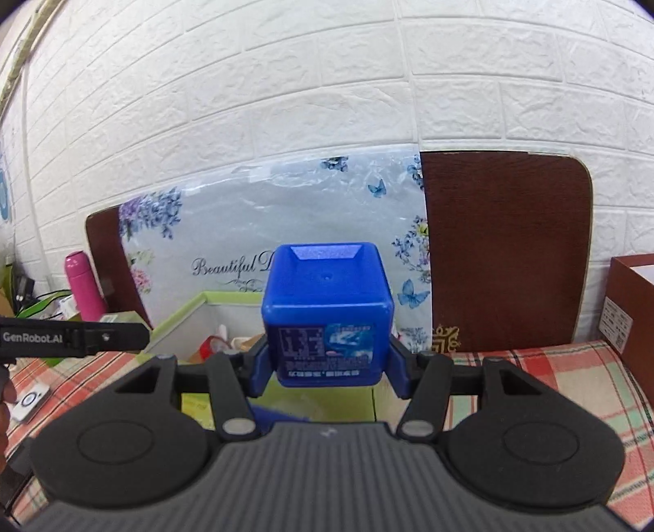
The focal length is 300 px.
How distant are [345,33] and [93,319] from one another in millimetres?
658

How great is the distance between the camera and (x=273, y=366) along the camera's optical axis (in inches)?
4.58

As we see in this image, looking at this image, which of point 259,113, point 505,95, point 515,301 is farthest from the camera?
point 259,113

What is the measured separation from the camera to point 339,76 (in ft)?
0.997

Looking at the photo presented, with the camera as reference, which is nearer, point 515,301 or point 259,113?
point 515,301

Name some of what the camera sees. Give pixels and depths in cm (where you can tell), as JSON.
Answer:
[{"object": "dark wooden headboard", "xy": [507, 250], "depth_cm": 30.0}, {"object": "brown cardboard box", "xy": [634, 303]}, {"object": "blue cube-shaped plastic container", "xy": [327, 315], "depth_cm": 10.6}, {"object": "storage box", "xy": [180, 323], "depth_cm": 37.8}]

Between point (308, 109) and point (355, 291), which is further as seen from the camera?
point (308, 109)

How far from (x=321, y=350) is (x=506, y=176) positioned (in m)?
0.285

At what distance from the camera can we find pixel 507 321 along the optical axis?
0.326m

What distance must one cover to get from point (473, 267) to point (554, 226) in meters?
0.113

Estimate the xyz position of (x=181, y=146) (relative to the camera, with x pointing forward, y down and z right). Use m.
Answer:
(0.387, -0.175, -0.215)

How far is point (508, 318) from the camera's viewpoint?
1.064 ft

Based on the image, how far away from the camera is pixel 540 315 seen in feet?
1.017

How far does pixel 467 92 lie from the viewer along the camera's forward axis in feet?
0.896

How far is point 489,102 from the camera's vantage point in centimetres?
27.0

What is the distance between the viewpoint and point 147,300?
0.480 m

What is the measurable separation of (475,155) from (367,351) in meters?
0.265

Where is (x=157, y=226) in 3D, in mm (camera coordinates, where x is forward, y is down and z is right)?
(414, -59, -261)
